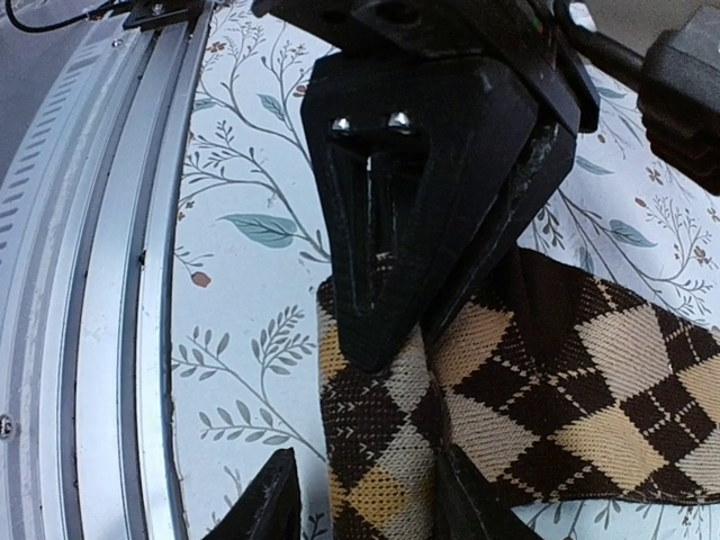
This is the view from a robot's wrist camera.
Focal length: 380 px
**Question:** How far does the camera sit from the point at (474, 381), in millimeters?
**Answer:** 112 mm

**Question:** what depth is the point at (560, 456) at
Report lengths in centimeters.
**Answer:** 9.9 cm

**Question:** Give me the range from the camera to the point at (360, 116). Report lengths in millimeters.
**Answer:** 88 mm

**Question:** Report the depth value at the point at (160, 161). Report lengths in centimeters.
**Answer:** 16.8 cm

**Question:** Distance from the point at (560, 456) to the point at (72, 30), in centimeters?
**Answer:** 48.5 cm

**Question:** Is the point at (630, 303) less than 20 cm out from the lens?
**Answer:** yes

